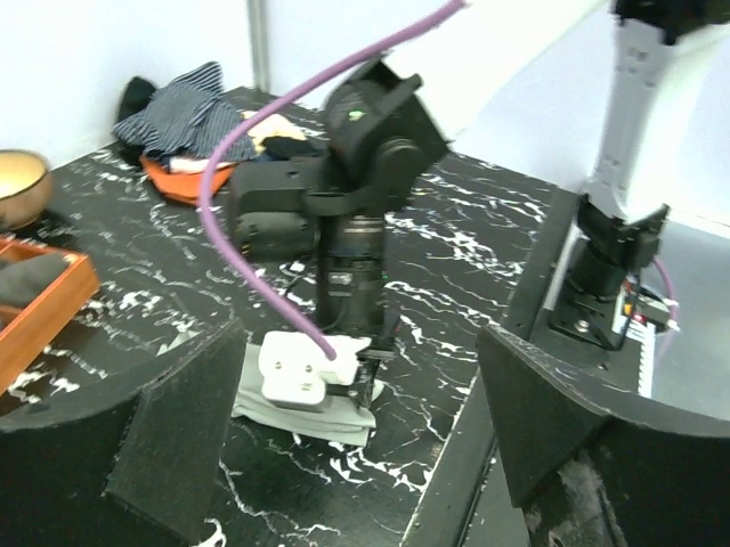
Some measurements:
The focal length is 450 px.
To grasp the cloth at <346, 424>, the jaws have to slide left.
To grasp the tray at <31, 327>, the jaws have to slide left.
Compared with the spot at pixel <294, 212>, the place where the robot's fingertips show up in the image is lower.
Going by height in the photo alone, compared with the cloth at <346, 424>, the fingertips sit higher.
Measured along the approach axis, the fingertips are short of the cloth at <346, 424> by 8 cm.
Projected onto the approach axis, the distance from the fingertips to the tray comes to 16 cm.
